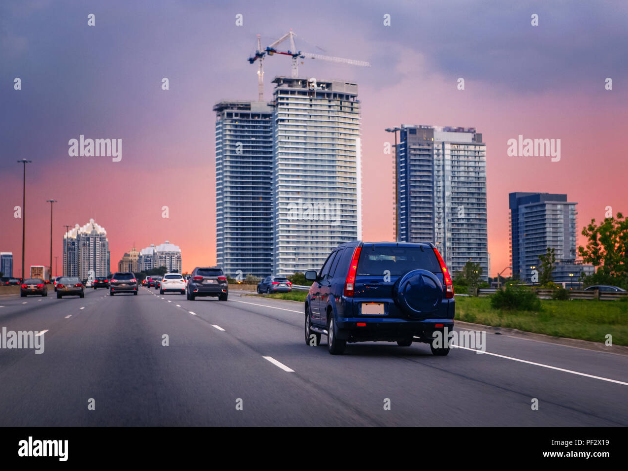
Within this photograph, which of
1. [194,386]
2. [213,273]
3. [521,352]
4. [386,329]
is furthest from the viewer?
[213,273]

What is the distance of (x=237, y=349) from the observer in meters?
14.5

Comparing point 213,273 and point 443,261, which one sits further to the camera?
point 213,273

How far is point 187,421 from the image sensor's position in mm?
7253

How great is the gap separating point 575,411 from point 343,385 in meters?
3.11

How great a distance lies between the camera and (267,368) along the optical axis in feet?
37.6

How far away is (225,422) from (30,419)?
7.00 feet

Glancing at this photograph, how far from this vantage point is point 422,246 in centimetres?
1290

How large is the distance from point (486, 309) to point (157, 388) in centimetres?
2289

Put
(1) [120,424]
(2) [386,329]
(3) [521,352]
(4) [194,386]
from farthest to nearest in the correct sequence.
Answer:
(3) [521,352] → (2) [386,329] → (4) [194,386] → (1) [120,424]

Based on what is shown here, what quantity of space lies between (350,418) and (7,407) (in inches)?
159

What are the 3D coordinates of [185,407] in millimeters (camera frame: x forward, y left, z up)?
(8078, 1475, -1984)

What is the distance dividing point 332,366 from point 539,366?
11.8 ft

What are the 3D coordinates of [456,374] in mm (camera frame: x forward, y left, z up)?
(10969, -2227, -2170)

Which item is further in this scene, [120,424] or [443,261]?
[443,261]

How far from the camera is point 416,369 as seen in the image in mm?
11493

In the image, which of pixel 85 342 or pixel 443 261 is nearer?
pixel 443 261

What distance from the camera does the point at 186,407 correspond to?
26.5 feet

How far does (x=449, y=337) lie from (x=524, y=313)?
15.0 metres

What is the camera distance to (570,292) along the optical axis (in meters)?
48.4

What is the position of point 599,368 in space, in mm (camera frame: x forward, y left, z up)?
(11900, -4848, -2253)

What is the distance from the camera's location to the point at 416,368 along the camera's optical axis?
1162 centimetres

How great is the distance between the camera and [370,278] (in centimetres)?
1236
